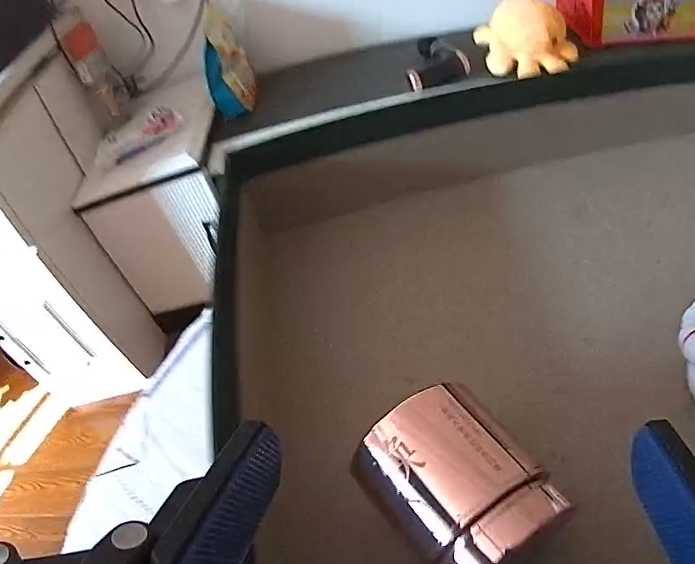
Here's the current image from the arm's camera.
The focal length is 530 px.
lens-to-surface at (145, 92) distance: 115.1 centimetres
sensor-to-surface at (686, 280) distance: 19.4 centimetres
depth to the surface at (490, 328): 20.5 centimetres
